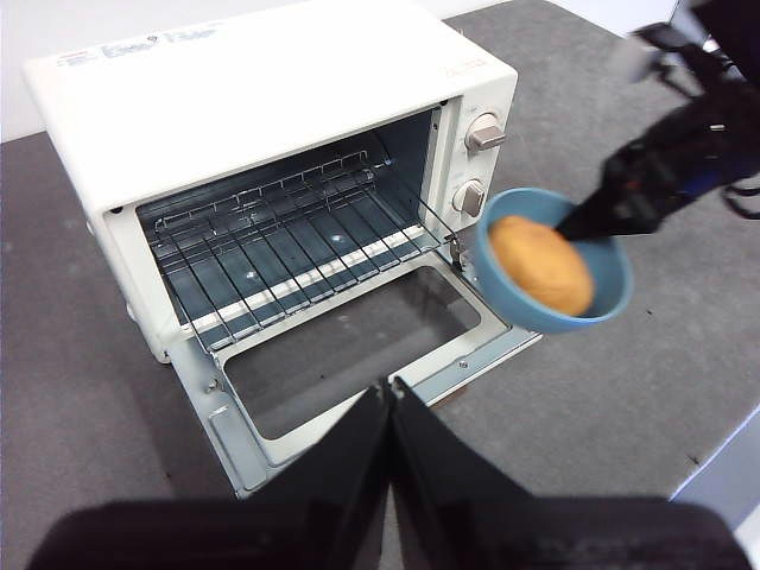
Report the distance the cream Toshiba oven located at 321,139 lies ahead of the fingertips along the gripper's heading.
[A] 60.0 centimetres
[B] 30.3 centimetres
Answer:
[B] 30.3 centimetres
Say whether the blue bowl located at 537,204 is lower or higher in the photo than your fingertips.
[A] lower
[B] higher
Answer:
[B] higher
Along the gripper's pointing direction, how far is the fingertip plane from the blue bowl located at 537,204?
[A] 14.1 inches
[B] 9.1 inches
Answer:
[A] 14.1 inches
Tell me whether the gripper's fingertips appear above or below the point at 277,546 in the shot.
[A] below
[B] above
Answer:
[B] above
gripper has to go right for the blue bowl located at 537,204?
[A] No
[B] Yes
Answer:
[B] Yes
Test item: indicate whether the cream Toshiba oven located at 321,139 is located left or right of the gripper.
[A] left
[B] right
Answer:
[A] left
